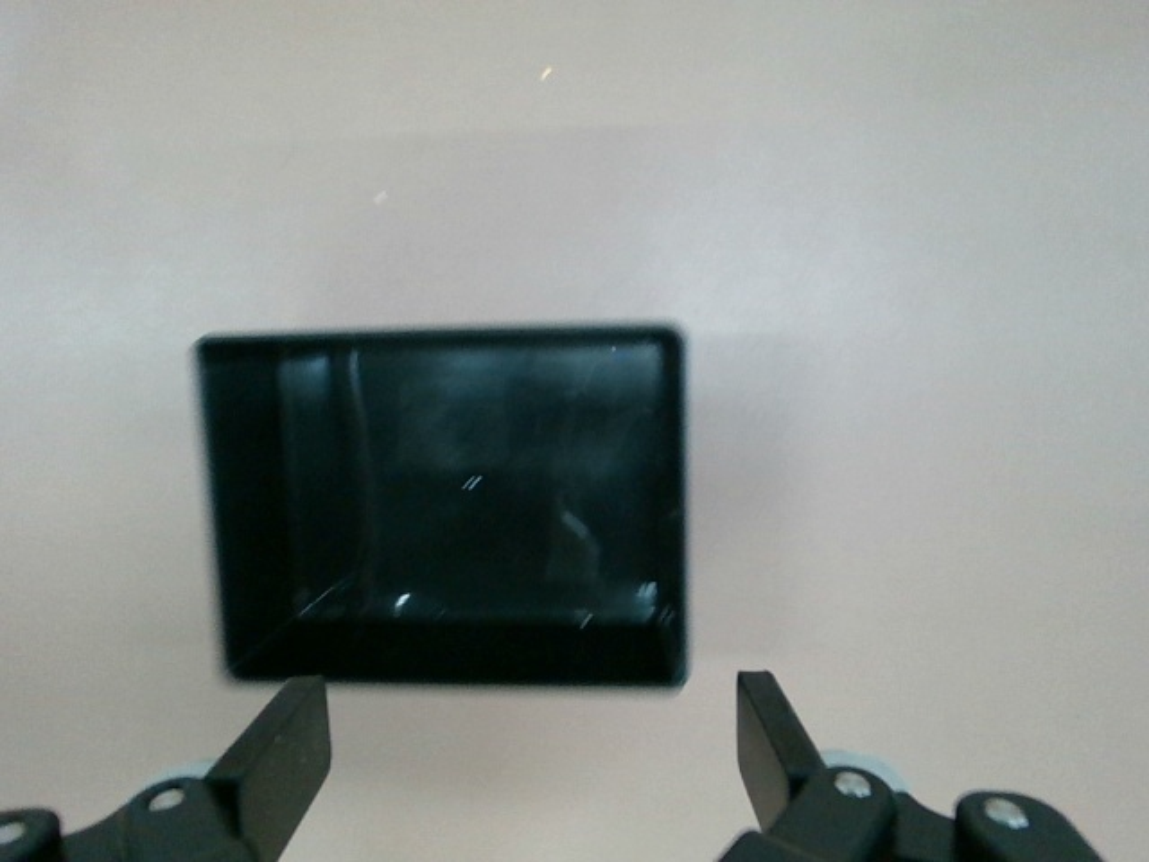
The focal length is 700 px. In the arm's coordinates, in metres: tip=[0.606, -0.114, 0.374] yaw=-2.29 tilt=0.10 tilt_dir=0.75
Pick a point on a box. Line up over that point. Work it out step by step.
Box: at (458, 512)
Going straight down, the gripper lands at: (606, 460)
Error right in the picture ≈ -0.115 m
Error up in the picture ≈ -0.041 m
Picture right, in the arm's axes = (cos(yaw), sin(yaw)) = (cos(-2.29), sin(-2.29)) = (-0.659, -0.752)
Picture up, in the arm's axes = (-sin(yaw), cos(yaw)) = (0.752, -0.659)
Move = error right · picture right + error up · picture up = -0.115 · (-0.659, -0.752) + (-0.041) · (0.752, -0.659) = (0.045, 0.113) m
Goal = tip + move = (0.606, -0.114) + (0.045, 0.113) = (0.651, -0.001) m
Distance to move = √(0.045² + 0.113²) = 0.122 m
Already lined up (within 0.02 m)? 0.122 ≥ 0.02, so no
